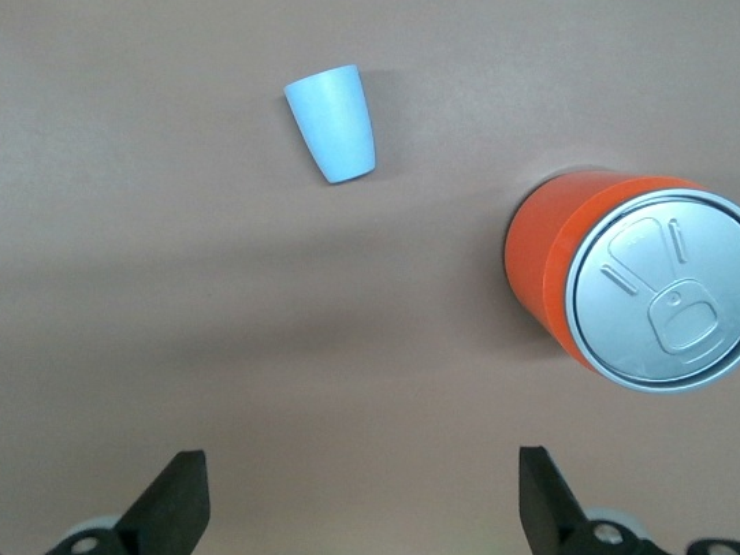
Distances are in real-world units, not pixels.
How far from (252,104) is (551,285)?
376mm

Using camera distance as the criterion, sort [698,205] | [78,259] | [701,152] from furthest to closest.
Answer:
[78,259] → [701,152] → [698,205]

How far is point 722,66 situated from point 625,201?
0.293 meters

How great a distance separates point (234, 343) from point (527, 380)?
1.170ft

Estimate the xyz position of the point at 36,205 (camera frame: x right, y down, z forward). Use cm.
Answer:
(-38.4, -8.3, 62.5)

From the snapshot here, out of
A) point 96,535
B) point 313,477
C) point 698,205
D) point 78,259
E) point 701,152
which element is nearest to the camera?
point 96,535

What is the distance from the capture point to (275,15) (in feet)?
1.847

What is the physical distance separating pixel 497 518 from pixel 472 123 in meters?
0.495

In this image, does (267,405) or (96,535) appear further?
(267,405)

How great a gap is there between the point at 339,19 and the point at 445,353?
39.4 centimetres

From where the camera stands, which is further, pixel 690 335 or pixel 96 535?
pixel 690 335

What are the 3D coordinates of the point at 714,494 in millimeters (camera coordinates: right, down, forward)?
(438, 276, 651)

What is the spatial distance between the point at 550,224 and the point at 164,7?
18.25 inches

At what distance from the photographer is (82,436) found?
691mm

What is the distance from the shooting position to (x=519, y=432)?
0.651 metres

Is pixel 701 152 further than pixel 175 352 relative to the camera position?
No

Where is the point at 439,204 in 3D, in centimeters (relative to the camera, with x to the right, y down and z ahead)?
(8.0, -8.3, 59.6)

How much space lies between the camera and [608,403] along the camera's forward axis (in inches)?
24.99

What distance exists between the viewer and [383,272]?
0.618m

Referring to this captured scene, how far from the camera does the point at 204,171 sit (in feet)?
1.986

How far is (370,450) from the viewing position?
0.670 m

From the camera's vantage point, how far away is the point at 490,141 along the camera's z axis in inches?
22.71

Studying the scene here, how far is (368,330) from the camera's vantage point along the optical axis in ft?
2.083
